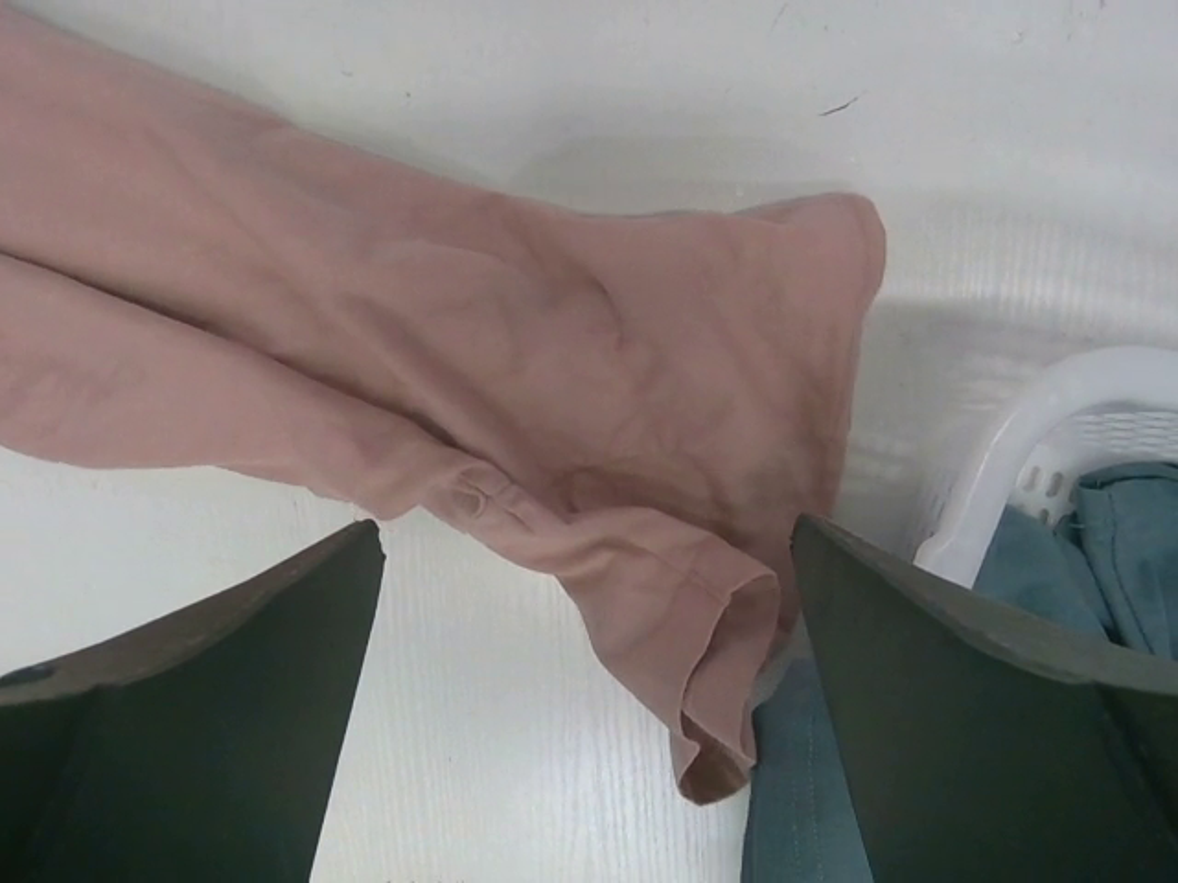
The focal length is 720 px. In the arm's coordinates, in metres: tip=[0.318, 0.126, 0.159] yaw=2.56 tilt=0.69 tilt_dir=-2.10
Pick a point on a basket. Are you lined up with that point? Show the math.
Basket: at (1101, 409)
Where the gripper would land if lowered vertically: (604, 424)
Gap right in the picture ~ 0.134 m
Gap up in the picture ~ 0.019 m
Picture right, in the arm's axes = (cos(yaw), sin(yaw)) = (cos(2.56), sin(2.56)) = (-0.836, 0.549)
Picture up, in the arm's axes = (-sin(yaw), cos(yaw)) = (-0.549, -0.836)
Move = gap right * picture right + gap up * picture up = 0.134 * (-0.836, 0.549) + 0.019 * (-0.549, -0.836) = (-0.122, 0.058) m
Goal = tip + move = (0.318, 0.126) + (-0.122, 0.058) = (0.196, 0.184) m
Distance to move = sqrt((-0.122)**2 + 0.058**2) = 0.135 m
Lined up (within 0.02 m)? 0.135 >= 0.02, so no
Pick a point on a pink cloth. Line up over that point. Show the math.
Pink cloth: at (240, 293)
Where the gripper would land if lowered vertically: (604, 424)
Gap right in the picture ~ -0.140 m
Gap up in the picture ~ 0.051 m
Picture right, in the arm's axes = (cos(yaw), sin(yaw)) = (cos(2.56), sin(2.56)) = (-0.836, 0.549)
Picture up, in the arm's axes = (-sin(yaw), cos(yaw)) = (-0.549, -0.836)
Move = gap right * picture right + gap up * picture up = -0.140 * (-0.836, 0.549) + 0.051 * (-0.549, -0.836) = (0.089, -0.119) m
Goal = tip + move = (0.318, 0.126) + (0.089, -0.119) = (0.407, 0.007) m
Distance to move = sqrt(0.089**2 + (-0.119)**2) = 0.149 m
Lined up before moving (within 0.02 m)? 0.149 >= 0.02, so no
